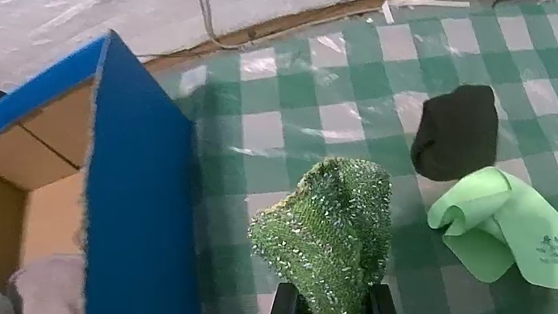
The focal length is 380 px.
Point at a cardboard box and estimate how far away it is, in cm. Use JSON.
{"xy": [56, 167], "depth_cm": 28.7}
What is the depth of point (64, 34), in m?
0.684
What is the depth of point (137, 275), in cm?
16.5
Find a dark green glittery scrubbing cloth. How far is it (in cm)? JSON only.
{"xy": [326, 238], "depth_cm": 10.8}
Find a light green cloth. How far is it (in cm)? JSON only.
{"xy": [500, 223], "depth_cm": 22.9}
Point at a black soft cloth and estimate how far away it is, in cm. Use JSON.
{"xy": [458, 128], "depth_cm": 23.6}
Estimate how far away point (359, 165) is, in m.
0.129
